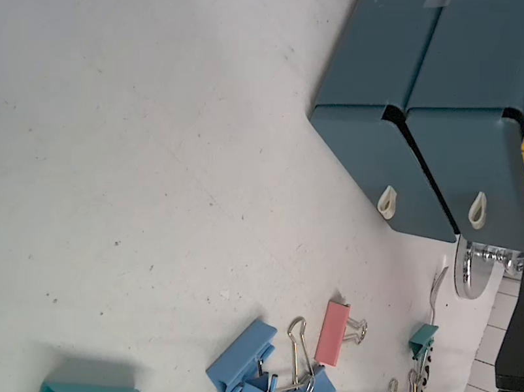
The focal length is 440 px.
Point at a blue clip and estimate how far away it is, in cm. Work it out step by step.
Position in the image: (242, 361)
Opposite edges: (217, 388), (272, 327)
Size in the image = sqrt((272 - 217)^2 + (388 - 327)^2) = 82 px
True size ≈ 5.3 cm
Distance = focal length * true size / size in the image = 440 * 5.3 / 82 = 28.4 cm
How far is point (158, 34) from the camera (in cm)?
22.0
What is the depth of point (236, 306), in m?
0.30
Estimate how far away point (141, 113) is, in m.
0.22
